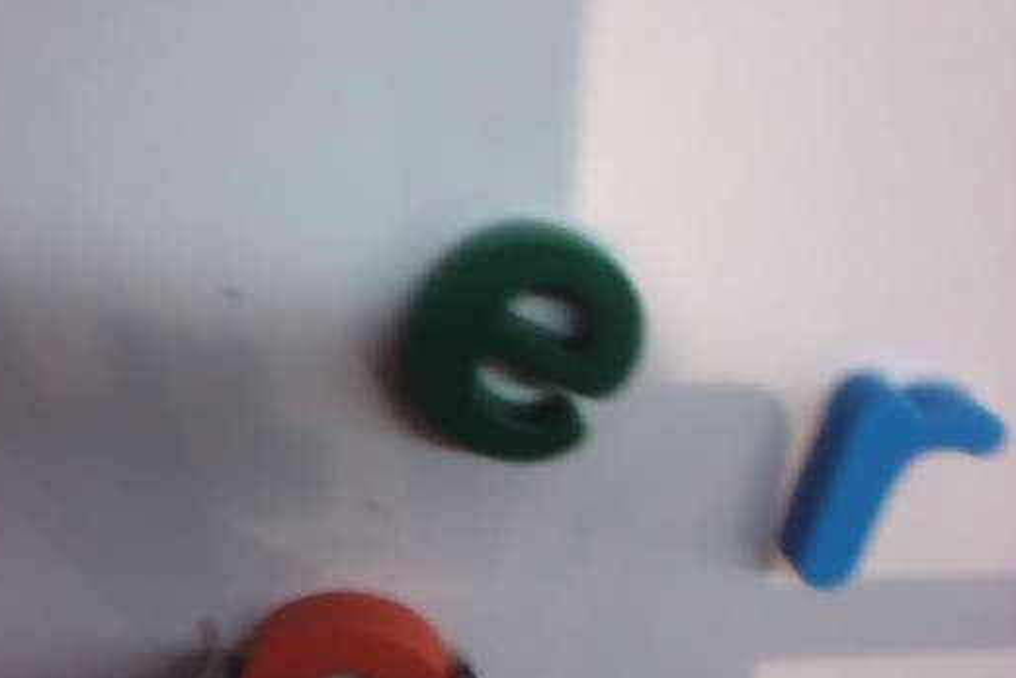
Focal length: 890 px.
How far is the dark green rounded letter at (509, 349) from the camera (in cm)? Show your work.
True size ≈ 2.2 cm
Endpoints: (445, 437), (589, 242)
Size in pixels = √((589 − 445)² + (437 − 242)²) = 242 px
Depth = focal length × true size ÷ size in pixels = 890 × 2.2 ÷ 242 = 8.1 cm
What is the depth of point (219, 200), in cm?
7.8
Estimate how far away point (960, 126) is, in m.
0.080
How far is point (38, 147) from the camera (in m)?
0.075
